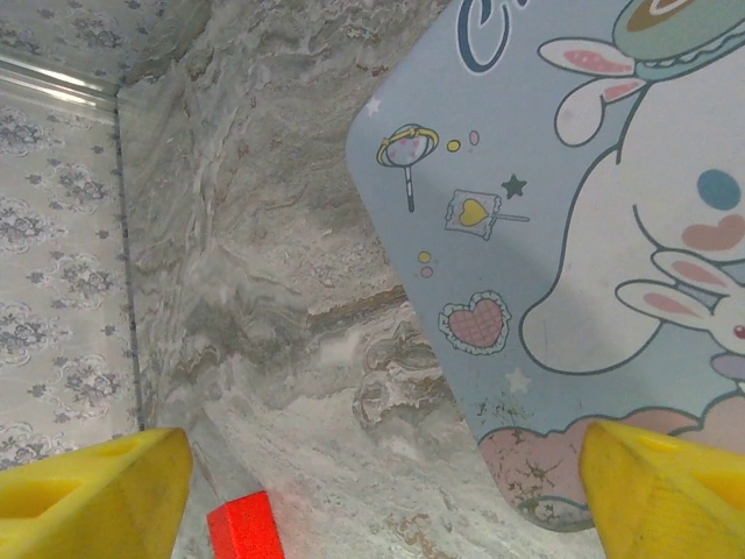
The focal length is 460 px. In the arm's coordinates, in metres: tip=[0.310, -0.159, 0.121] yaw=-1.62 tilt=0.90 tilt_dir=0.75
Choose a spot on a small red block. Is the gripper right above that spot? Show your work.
Small red block: pixel (241, 526)
Where the gripper would land: (466, 430)
Gap right in the picture ≈ -0.196 m
Gap up in the picture ≈ -0.091 m
Picture right, in the arm's axes = (cos(yaw), sin(yaw)) = (cos(-1.62), sin(-1.62)) = (-0.049, -0.999)
Picture up, in the arm's axes = (-sin(yaw), cos(yaw)) = (0.999, -0.049)
Move = gap right × picture right + gap up × picture up = -0.196 × (-0.049, -0.999) + (-0.091) × (0.999, -0.049) = (-0.081, 0.200) m
New position = tip + move = (0.310, -0.159) + (-0.081, 0.200) = (0.229, 0.041) m
Distance to move = √((-0.081)² + 0.200²) = 0.216 m
Lined up (within 0.02 m)? 0.216 ≥ 0.02, so no
